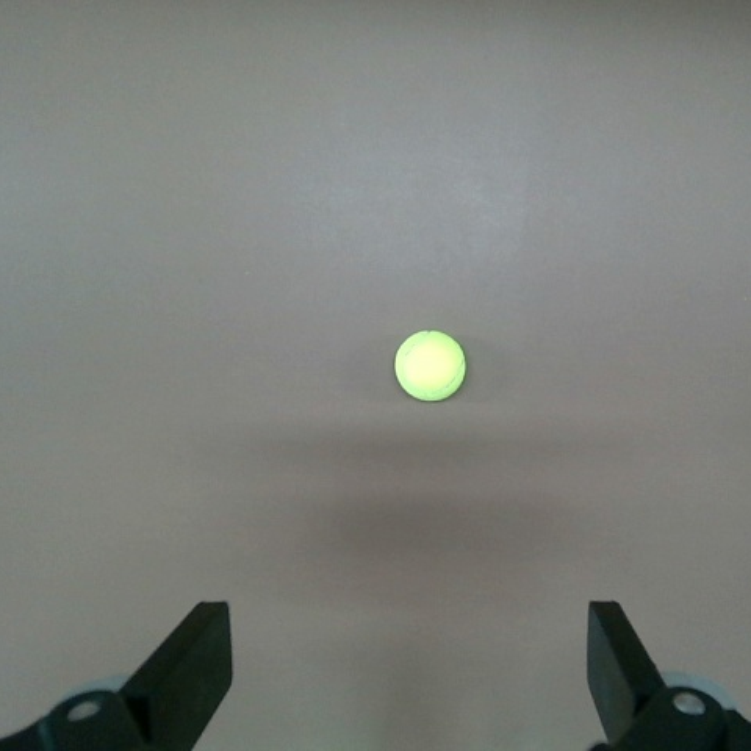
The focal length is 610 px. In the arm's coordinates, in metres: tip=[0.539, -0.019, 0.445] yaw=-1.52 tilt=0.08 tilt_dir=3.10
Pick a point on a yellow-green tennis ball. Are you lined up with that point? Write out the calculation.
Yellow-green tennis ball: at (429, 359)
Spot straight below the gripper: (441, 376)
Gap right in the picture ≈ -0.010 m
Gap up in the picture ≈ 0.017 m
Picture right, in the arm's axes = (cos(yaw), sin(yaw)) = (cos(-1.52), sin(-1.52)) = (0.051, -0.999)
Picture up, in the arm's axes = (-sin(yaw), cos(yaw)) = (0.999, 0.051)
Move = gap right * picture right + gap up * picture up = -0.010 * (0.051, -0.999) + 0.017 * (0.999, 0.051) = (0.016, 0.011) m
Target = tip + move = (0.539, -0.019) + (0.016, 0.011) = (0.555, -0.008) m
Distance to move = sqrt(0.016^2 + 0.011^2) = 0.019 m
Lined up (within 0.02 m)? 0.019 < 0.02, so yes
